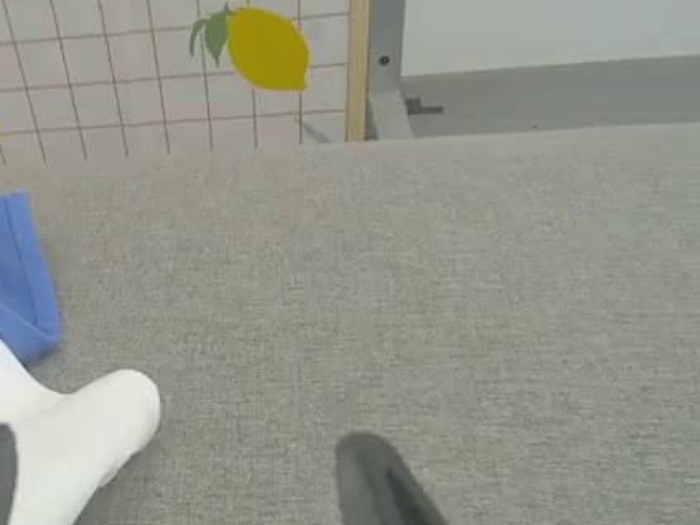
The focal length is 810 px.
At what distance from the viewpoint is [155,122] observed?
0.858 m

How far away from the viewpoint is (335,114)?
2.837 feet

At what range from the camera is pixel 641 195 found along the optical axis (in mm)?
356

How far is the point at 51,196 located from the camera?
1.143 ft

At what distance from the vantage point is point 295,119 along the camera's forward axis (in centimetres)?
86.6

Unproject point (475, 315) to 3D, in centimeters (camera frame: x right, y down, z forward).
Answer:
(4.0, 1.8, 28.5)

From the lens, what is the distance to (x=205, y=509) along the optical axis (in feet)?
0.697

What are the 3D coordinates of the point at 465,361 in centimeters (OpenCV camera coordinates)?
(3.5, 3.1, 26.6)

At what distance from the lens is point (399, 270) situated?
11.96 inches

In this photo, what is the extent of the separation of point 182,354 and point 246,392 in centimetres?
2.8

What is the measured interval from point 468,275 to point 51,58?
642 millimetres

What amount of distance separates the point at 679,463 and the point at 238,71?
0.671 meters

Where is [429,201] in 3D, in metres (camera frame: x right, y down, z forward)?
(0.030, -0.023, 0.349)

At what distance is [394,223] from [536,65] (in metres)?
0.776

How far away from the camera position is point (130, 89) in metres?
0.833

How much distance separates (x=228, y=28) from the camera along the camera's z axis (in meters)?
0.805
